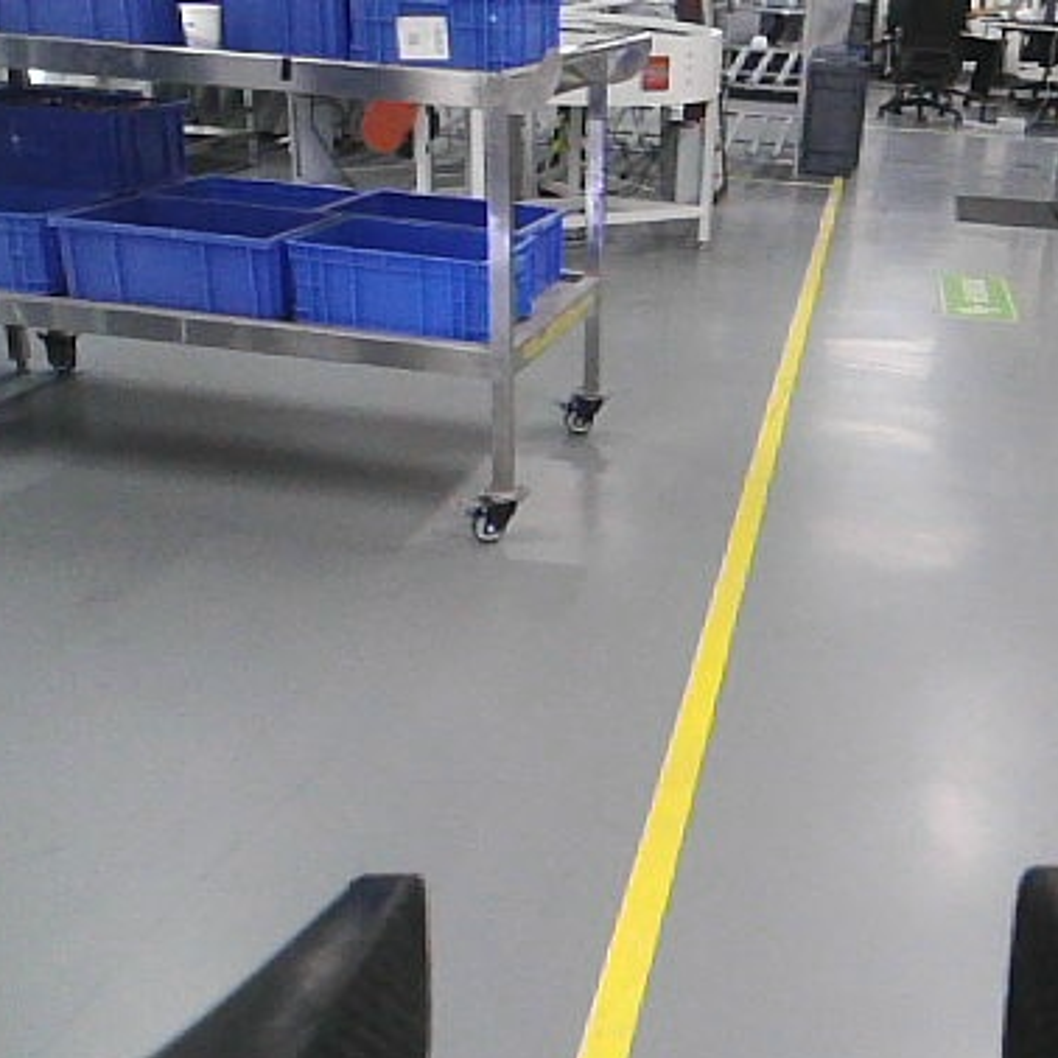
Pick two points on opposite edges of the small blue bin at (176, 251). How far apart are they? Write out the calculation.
Real size ≈ 46.3 cm
Edges: (60, 239), (286, 264)
Apparent size = √((286 - 60)² + (264 - 239)²) = 227 px
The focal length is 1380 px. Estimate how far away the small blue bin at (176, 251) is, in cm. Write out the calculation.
Depth = focal length × real size / apparent size = 1380 × 46.3 / 227 = 281.5 cm
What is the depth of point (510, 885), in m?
1.83
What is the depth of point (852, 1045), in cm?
161.5
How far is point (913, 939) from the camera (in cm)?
179.7
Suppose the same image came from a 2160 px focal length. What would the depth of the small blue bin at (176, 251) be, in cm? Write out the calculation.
Depth = focal length × real size / apparent size = 2160 × 46.3 / 227 = 440.6 cm
